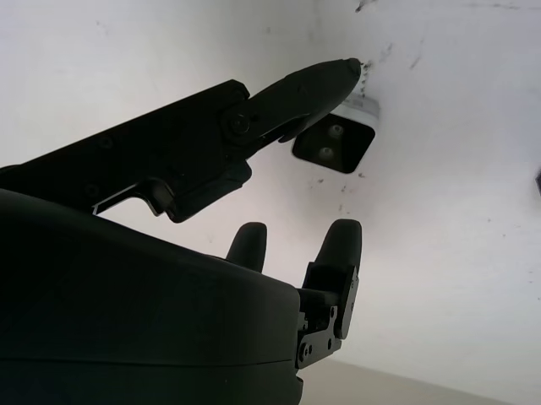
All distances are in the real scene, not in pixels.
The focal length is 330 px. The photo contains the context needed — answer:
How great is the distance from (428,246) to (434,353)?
290mm

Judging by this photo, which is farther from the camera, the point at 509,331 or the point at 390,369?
the point at 390,369

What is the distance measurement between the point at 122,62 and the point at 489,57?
0.206 metres

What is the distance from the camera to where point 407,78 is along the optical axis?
0.557 ft

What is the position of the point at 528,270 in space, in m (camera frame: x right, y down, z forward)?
(0.204, 0.054, 0.267)

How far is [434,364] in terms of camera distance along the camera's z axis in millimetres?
523

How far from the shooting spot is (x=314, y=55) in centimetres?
17.2

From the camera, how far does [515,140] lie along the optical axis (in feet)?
0.596

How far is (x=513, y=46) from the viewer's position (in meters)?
0.146

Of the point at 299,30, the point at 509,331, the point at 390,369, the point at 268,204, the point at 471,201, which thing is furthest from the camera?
the point at 390,369

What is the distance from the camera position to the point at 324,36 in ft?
0.536

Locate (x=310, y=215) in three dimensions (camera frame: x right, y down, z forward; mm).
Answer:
(28, 10, 284)

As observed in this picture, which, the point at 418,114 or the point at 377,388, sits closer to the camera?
the point at 418,114

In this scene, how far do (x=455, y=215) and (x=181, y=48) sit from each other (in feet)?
0.702

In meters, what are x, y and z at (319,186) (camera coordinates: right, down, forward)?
(0.032, -0.013, 0.252)

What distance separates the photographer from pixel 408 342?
47.0 cm

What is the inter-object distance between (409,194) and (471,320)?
0.224m

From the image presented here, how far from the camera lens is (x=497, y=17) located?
139 mm

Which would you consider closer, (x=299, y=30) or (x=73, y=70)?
(x=299, y=30)

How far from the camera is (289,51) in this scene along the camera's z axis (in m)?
0.175

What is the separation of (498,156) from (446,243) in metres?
0.096

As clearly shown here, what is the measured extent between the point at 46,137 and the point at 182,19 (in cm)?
20.1

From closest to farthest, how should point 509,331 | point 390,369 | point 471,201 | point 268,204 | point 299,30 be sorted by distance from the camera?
point 299,30, point 471,201, point 268,204, point 509,331, point 390,369
